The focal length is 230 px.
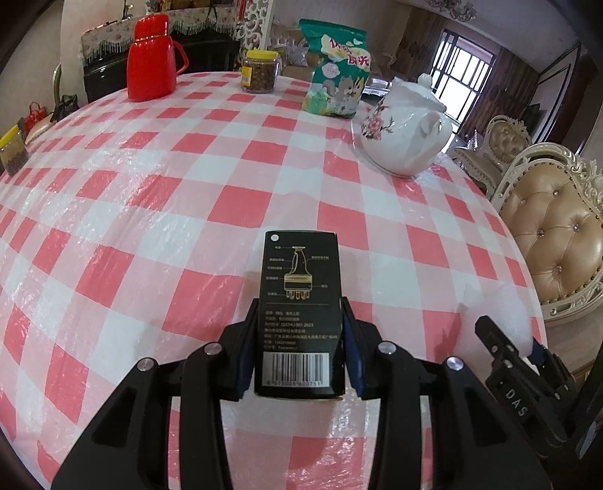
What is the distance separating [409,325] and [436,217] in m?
0.186

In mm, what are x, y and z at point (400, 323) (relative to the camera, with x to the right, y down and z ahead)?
(90, 68, 187)

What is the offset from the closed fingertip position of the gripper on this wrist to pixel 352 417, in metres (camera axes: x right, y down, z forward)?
(0.038, 0.089, 0.003)

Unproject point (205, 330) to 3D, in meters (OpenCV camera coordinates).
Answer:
(-0.071, 0.062, 0.155)

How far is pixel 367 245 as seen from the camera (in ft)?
0.771

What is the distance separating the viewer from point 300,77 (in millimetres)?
2072

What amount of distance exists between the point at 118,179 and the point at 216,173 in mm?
144

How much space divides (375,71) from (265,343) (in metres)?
4.817

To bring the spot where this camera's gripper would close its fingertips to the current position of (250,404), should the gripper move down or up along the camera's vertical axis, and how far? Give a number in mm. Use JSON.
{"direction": "down", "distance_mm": 72}

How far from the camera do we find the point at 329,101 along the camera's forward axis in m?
0.403

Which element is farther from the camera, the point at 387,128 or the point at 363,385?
the point at 387,128

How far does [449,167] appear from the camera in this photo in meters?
0.431

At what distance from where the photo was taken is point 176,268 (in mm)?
180

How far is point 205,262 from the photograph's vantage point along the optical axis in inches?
7.46

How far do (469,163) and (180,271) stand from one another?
90.33 inches

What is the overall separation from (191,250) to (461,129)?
5394 millimetres

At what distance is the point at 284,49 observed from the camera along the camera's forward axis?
198.8 centimetres

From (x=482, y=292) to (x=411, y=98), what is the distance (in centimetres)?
27.4

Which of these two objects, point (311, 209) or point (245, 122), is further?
point (245, 122)

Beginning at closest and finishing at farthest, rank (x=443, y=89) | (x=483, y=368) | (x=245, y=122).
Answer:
1. (x=483, y=368)
2. (x=245, y=122)
3. (x=443, y=89)

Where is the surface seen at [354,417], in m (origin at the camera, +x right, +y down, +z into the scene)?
(0.039, 0.124, 0.133)

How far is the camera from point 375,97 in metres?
3.584

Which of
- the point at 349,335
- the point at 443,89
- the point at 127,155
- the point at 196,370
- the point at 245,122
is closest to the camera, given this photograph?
the point at 196,370

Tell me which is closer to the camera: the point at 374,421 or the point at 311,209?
the point at 374,421

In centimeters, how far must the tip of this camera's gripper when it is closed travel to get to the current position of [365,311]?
8.3

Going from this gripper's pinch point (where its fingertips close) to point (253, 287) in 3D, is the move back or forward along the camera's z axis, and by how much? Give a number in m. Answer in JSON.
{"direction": "forward", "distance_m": 0.053}

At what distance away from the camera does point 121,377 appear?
114 millimetres
